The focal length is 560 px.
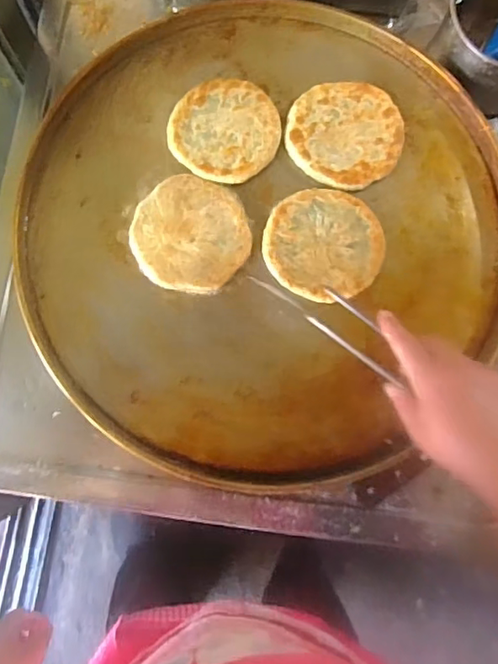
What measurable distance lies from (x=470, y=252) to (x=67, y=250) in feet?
1.418

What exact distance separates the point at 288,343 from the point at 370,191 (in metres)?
0.198

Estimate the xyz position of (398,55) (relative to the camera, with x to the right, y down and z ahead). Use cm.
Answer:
(17.0, -32.0, 61.2)

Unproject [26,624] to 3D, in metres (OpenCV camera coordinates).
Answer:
(-0.225, 0.282, 0.594)

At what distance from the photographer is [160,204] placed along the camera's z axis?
582 mm

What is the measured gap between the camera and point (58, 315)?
0.571 metres

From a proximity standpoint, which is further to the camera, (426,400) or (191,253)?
(191,253)

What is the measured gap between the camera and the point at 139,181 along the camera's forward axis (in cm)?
59.4

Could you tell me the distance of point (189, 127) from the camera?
1.923 ft

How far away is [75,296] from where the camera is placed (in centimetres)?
57.4

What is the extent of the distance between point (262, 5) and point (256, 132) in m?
0.162

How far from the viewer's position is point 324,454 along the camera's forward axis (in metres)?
0.592

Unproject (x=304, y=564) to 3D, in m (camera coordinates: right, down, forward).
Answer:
(0.097, 0.425, 1.170)

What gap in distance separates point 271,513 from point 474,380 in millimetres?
259

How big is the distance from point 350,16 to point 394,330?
376 millimetres

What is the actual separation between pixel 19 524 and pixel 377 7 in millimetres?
1197

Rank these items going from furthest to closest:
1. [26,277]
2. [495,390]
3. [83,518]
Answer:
[83,518], [26,277], [495,390]

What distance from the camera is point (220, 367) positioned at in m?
0.588

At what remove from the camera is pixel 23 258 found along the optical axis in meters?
0.572

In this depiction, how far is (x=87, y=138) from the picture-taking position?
1.929 ft

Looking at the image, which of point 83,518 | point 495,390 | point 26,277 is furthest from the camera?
point 83,518

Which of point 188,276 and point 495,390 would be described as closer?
point 495,390

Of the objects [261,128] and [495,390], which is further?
[261,128]
